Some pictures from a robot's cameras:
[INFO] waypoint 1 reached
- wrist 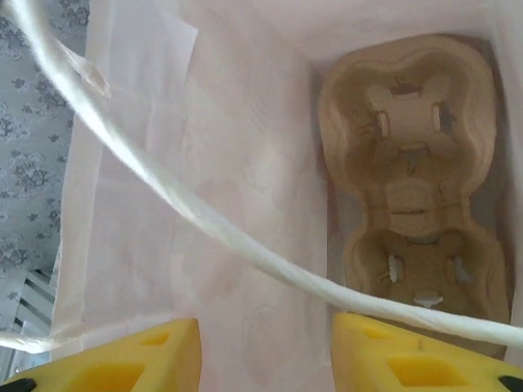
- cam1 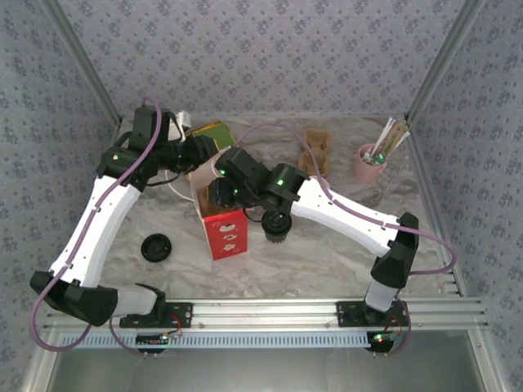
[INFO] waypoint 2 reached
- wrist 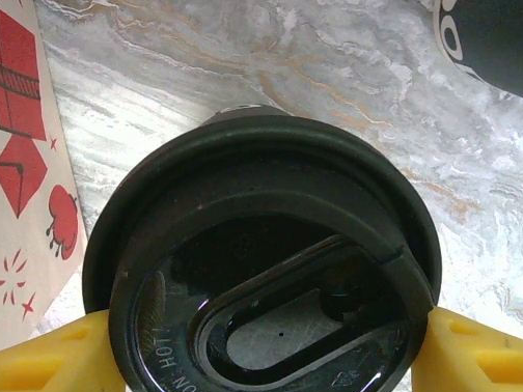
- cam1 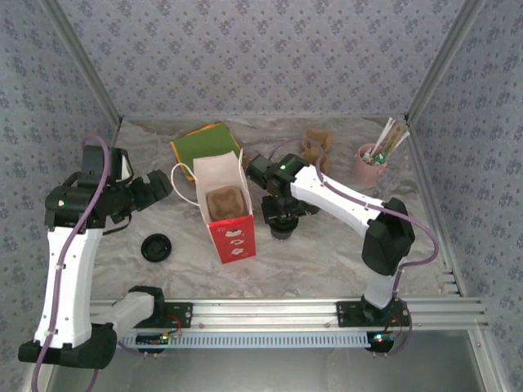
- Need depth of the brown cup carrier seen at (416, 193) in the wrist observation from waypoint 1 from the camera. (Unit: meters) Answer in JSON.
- {"estimate_m": 0.268}
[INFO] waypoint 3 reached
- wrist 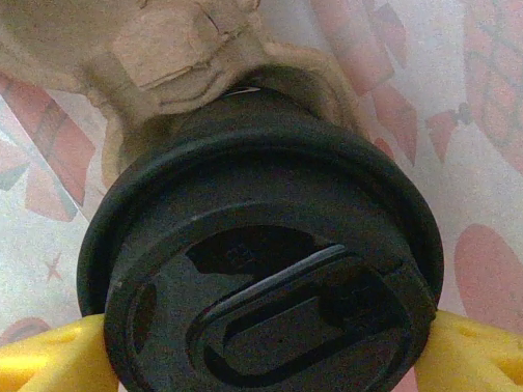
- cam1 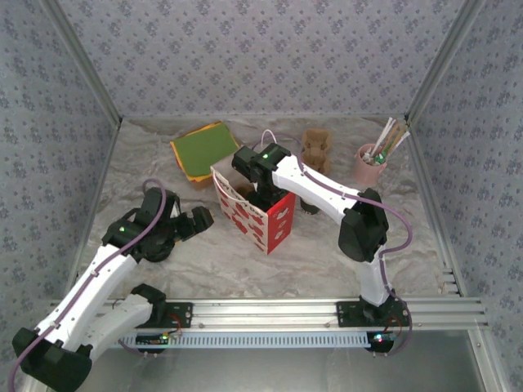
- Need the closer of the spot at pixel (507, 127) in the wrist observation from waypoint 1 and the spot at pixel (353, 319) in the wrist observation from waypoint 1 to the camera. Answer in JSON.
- {"estimate": "spot at pixel (353, 319) in the wrist observation from waypoint 1"}
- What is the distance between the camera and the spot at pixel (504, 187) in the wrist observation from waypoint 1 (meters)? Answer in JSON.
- {"estimate_m": 0.243}
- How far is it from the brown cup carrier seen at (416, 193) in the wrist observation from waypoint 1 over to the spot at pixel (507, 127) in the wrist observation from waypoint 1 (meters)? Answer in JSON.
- {"estimate_m": 0.065}
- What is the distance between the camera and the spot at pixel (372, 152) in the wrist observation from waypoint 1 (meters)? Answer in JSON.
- {"estimate_m": 0.284}
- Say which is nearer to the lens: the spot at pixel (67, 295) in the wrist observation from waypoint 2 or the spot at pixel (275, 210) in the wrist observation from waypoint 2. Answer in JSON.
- {"estimate": "spot at pixel (275, 210) in the wrist observation from waypoint 2"}
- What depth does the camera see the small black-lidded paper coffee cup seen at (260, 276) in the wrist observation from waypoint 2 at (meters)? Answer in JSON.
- {"estimate_m": 0.086}
